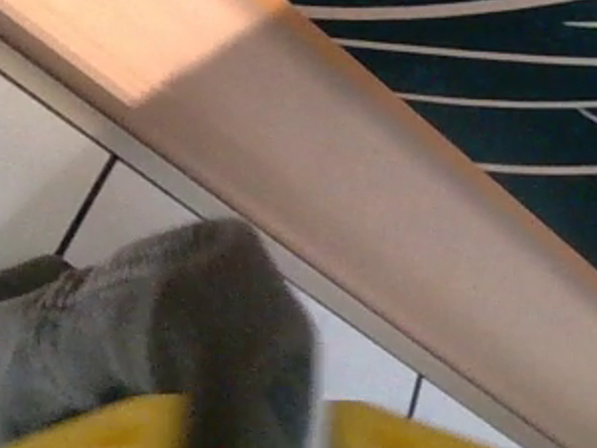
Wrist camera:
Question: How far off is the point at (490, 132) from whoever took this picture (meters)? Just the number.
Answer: 0.30

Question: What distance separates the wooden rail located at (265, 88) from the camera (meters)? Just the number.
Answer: 0.31

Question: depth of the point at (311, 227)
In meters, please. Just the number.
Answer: 0.38

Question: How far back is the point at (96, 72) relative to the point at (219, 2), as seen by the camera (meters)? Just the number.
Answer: 0.05

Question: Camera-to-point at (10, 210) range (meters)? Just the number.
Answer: 0.31

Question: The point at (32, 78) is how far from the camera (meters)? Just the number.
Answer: 0.32

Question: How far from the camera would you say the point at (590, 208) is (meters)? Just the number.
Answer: 0.32

